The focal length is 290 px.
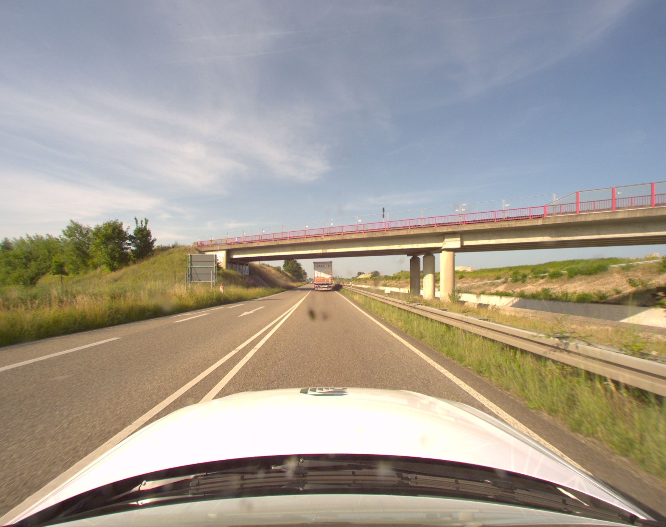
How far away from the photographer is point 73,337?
8.06 m

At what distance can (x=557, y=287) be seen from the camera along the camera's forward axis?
56.0 m

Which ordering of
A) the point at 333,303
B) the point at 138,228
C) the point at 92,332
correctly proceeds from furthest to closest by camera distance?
1. the point at 138,228
2. the point at 333,303
3. the point at 92,332

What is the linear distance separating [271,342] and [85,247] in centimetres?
5635

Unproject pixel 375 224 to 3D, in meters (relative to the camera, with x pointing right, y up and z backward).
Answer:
(4.49, 4.02, -31.42)

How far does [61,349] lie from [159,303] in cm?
750

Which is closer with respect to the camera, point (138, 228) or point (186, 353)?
point (186, 353)

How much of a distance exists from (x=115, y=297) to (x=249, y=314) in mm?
5586

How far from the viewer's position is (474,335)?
6.04 metres

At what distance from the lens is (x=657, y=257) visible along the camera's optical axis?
53.4 meters

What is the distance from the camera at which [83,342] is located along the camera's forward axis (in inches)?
289

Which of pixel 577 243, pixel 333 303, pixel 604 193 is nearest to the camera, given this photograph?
pixel 333 303

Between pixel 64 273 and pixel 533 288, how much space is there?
81800 millimetres

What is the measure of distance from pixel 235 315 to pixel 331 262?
26616mm

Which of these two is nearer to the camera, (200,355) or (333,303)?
(200,355)

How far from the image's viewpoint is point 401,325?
9.05m

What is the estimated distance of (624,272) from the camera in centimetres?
4863

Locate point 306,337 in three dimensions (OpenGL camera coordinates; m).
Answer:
(-0.72, -1.98, -7.72)

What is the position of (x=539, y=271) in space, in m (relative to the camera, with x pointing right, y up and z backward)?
(50.07, -2.00, -72.58)

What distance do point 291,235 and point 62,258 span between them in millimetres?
38198

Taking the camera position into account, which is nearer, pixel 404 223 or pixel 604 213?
pixel 604 213

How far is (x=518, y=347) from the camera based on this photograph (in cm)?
459

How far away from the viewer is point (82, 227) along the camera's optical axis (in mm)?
46304
